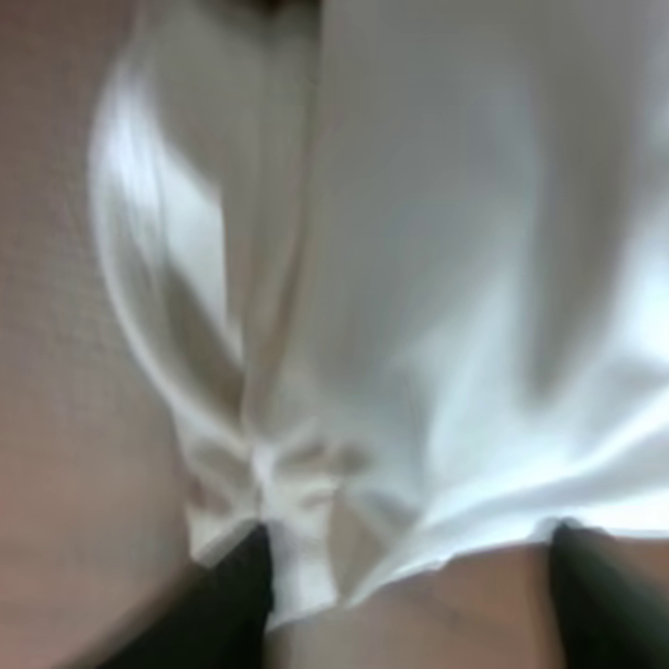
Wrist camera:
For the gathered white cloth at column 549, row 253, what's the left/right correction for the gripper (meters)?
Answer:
Right by 0.032 metres
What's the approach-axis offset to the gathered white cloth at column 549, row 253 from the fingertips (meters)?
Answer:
0.059 metres
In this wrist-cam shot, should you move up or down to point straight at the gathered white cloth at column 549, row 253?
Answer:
Up
